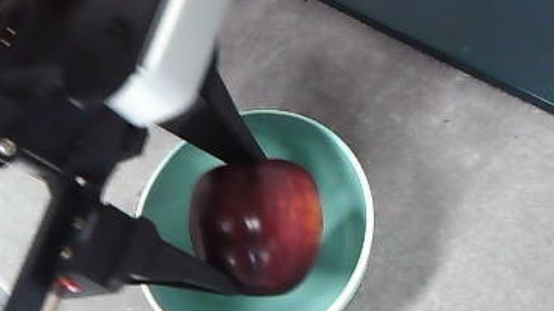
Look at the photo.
From the lens, the bowl is about 0.33 m away.
Along the camera's viewing axis, the plum is 0.28 m out.
Edge to edge, the plum spans 0.06 m.
The plum at x=257, y=226 and the bowl at x=338, y=180 are 0.07 m apart.
